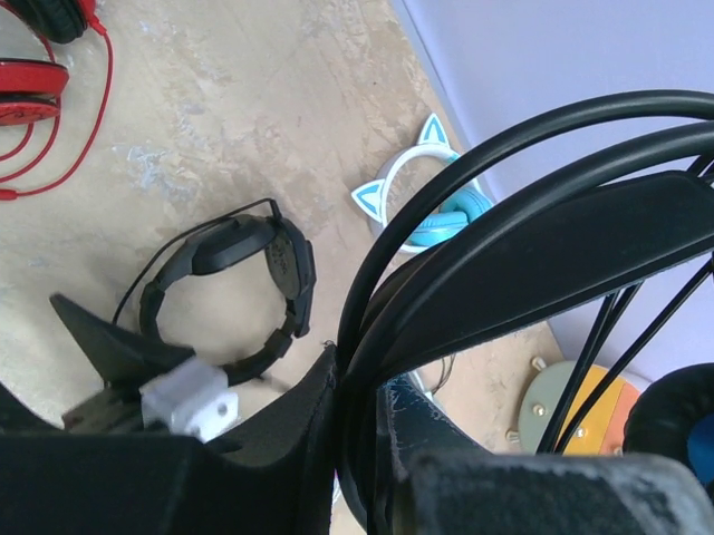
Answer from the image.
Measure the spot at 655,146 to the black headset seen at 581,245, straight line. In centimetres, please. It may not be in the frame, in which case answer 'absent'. 2.6 cm.
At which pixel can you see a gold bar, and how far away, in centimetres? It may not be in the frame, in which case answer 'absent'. absent
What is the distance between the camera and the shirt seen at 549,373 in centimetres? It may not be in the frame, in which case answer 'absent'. absent
